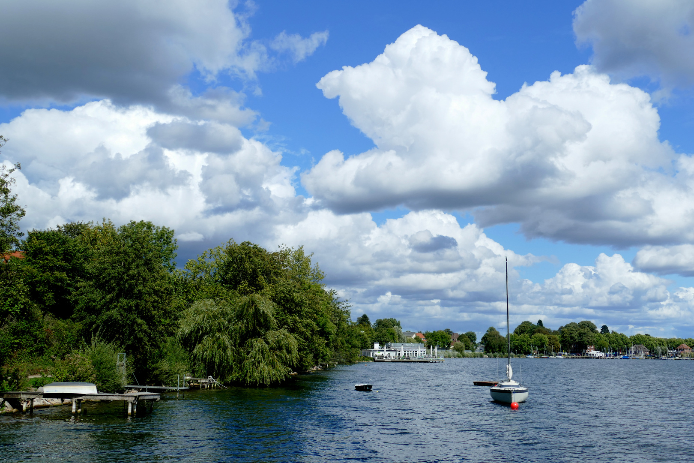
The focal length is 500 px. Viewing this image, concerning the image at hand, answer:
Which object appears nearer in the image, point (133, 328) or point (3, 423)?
point (3, 423)

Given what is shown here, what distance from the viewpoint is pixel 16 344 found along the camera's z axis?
38.5 m

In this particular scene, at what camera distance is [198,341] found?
5350 centimetres

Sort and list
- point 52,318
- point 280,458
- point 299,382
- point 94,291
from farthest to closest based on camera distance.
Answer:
point 299,382 > point 52,318 > point 94,291 > point 280,458

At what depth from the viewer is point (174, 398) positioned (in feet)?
148

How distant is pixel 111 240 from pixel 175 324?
1325 cm

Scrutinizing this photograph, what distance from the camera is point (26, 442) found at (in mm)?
25703

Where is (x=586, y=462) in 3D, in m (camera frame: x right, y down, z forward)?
(13.11, 12.62, 27.44)

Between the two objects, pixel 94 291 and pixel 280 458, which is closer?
pixel 280 458

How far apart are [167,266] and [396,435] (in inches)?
2237

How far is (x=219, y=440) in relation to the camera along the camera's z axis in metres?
28.8

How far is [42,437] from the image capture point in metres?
27.0

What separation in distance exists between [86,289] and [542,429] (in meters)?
40.1

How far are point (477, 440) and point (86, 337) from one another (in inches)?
1362

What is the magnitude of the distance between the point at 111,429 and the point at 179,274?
168 ft

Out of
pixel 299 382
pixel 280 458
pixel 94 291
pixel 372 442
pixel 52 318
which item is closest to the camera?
pixel 280 458

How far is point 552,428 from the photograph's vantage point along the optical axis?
1495 inches

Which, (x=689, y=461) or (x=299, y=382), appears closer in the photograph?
(x=689, y=461)

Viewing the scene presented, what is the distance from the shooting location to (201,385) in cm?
5294

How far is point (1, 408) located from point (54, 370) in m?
4.48

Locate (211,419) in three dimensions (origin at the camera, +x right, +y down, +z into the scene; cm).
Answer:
(-951, 1315, 3519)

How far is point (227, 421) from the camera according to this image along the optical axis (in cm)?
3459

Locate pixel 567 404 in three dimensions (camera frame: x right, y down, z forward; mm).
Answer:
(23835, 18693, 54250)
